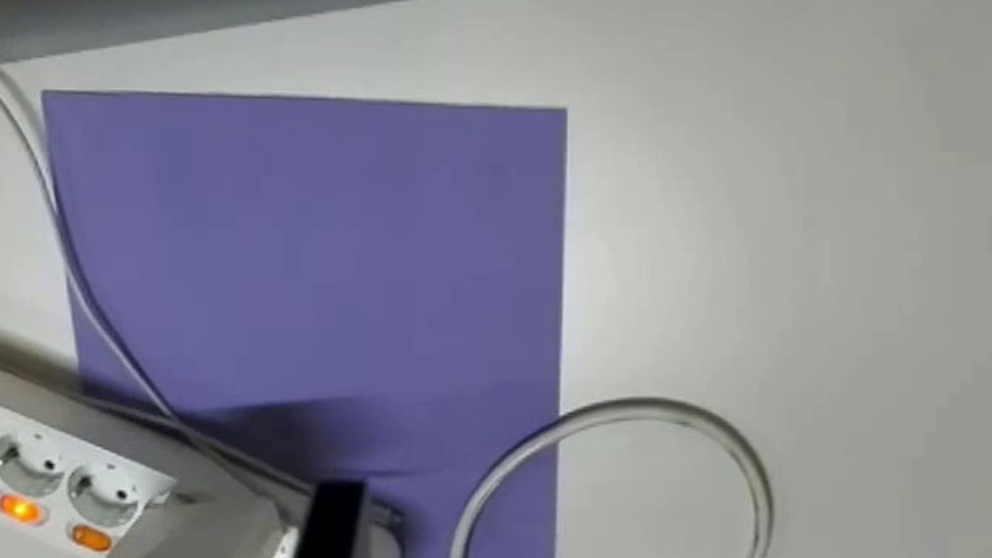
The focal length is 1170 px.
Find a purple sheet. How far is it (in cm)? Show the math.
Position in the image: (318, 236)
Opposite edges: (123, 336), (559, 349)
Span in pixels = sqrt((559 - 123)**2 + (349 - 336)**2) = 436 px
Actual span ~ 23.0 cm
Distance from the camera = focal length * actual span / span in pixels = 1170 * 23.0 / 436 = 61.7 cm
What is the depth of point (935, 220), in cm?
54.0
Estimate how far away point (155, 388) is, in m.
0.629
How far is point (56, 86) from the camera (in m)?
0.573
